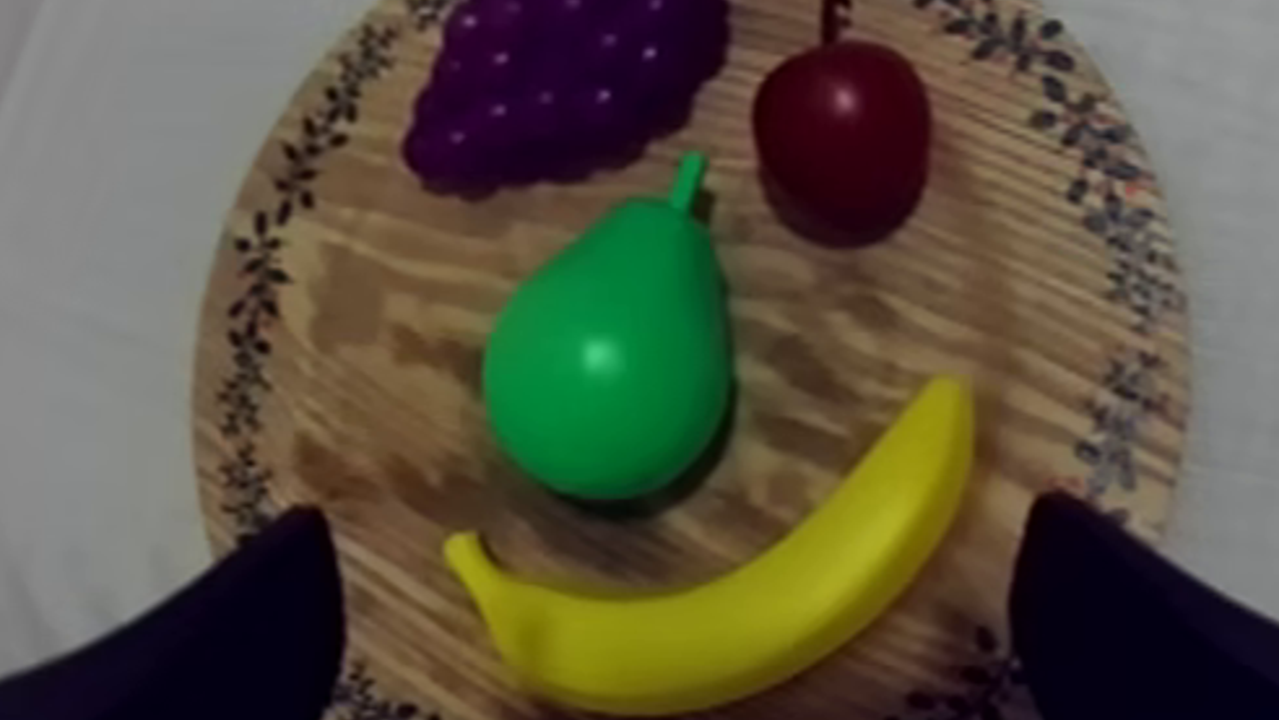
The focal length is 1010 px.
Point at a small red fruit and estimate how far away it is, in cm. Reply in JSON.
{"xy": [840, 126], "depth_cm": 25.9}
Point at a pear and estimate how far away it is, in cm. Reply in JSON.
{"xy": [609, 354], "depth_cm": 24.8}
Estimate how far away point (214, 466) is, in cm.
33.1
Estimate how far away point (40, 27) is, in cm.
44.1
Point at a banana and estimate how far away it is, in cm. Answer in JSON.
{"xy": [747, 588], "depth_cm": 24.9}
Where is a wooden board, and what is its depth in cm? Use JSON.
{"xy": [352, 354], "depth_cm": 33.4}
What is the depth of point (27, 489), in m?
0.38
